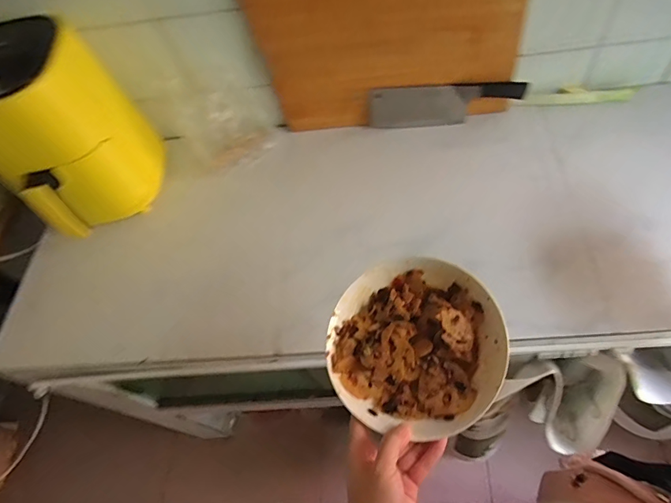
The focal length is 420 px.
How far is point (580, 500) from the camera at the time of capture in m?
0.454

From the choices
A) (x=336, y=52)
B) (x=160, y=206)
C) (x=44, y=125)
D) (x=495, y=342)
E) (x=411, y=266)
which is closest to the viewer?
(x=495, y=342)

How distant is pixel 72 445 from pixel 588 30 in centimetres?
173.9

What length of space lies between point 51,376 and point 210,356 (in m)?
0.273

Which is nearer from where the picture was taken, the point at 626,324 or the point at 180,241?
the point at 626,324

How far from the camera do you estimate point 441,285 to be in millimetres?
462

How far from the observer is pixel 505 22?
66.9cm

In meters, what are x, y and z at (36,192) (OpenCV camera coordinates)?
(-0.455, -0.090, 0.689)

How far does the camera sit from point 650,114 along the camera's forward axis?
753 millimetres

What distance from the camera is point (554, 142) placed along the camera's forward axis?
75.0 centimetres

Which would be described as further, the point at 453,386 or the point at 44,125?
the point at 44,125

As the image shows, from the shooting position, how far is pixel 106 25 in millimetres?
699

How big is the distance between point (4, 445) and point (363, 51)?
1651 mm

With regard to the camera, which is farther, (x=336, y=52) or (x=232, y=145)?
(x=232, y=145)

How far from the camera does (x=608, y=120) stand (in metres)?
0.762

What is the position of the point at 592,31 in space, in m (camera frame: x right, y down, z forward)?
(0.453, -0.388, 0.712)

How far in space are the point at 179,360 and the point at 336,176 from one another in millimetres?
395

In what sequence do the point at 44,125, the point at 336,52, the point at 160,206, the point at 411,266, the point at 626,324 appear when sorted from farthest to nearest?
the point at 160,206
the point at 336,52
the point at 44,125
the point at 626,324
the point at 411,266

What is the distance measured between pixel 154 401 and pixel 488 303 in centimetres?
87.1

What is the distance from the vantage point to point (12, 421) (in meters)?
1.501

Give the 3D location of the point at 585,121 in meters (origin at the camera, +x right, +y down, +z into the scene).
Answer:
(0.469, -0.244, 0.759)

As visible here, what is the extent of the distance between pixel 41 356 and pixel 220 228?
353 mm

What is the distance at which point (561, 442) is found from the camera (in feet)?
2.441
